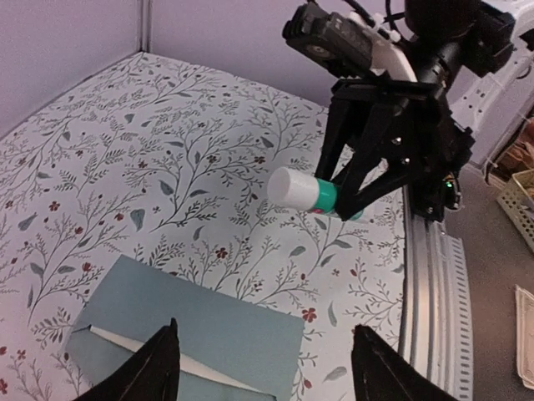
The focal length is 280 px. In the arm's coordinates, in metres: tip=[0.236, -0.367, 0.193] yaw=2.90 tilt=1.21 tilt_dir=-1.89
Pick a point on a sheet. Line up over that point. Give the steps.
Sheet: pixel (148, 163)
Going straight down, the gripper lands at: (223, 385)
Gap right in the image ≈ -0.137 m
Gap up in the image ≈ 0.279 m
Image right, in the arm's axes = (cos(yaw), sin(yaw)) = (cos(2.90), sin(2.90)) = (-0.971, 0.239)
Image up, in the arm's axes = (-sin(yaw), cos(yaw)) = (-0.239, -0.971)
Move = gap right × image right + gap up × image up = -0.137 × (-0.971, 0.239) + 0.279 × (-0.239, -0.971) = (0.066, -0.304) m
Goal = tip + move = (0.236, -0.367) + (0.066, -0.304) = (0.302, -0.671) m
Length of the move = √(0.066² + (-0.304)²) = 0.311 m
Lined up before the move (within 0.02 m)? 0.311 ≥ 0.02, so no
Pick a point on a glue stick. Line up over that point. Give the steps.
Glue stick: pixel (294, 190)
Going straight down, the gripper lands at: (223, 385)
Gap right in the image ≈ 0.018 m
Gap up in the image ≈ 0.088 m
Image right, in the arm's axes = (cos(yaw), sin(yaw)) = (cos(2.90), sin(2.90)) = (-0.971, 0.239)
Image up, in the arm's axes = (-sin(yaw), cos(yaw)) = (-0.239, -0.971)
Move = gap right × image right + gap up × image up = 0.018 × (-0.971, 0.239) + 0.088 × (-0.239, -0.971) = (-0.039, -0.081) m
Goal = tip + move = (0.236, -0.367) + (-0.039, -0.081) = (0.197, -0.448) m
Length of the move = √((-0.039)² + (-0.081)²) = 0.090 m
Lined up before the move (within 0.02 m)? 0.090 ≥ 0.02, so no
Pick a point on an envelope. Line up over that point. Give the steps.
Envelope: pixel (249, 342)
Going straight down, the gripper lands at: (223, 385)
Gap right in the image ≈ 0.024 m
Gap up in the image ≈ 0.046 m
Image right, in the arm's axes = (cos(yaw), sin(yaw)) = (cos(2.90), sin(2.90)) = (-0.971, 0.239)
Image up, in the arm's axes = (-sin(yaw), cos(yaw)) = (-0.239, -0.971)
Move = gap right × image right + gap up × image up = 0.024 × (-0.971, 0.239) + 0.046 × (-0.239, -0.971) = (-0.034, -0.039) m
Goal = tip + move = (0.236, -0.367) + (-0.034, -0.039) = (0.202, -0.406) m
Length of the move = √((-0.034)² + (-0.039)²) = 0.052 m
Lined up before the move (within 0.02 m)? 0.052 ≥ 0.02, so no
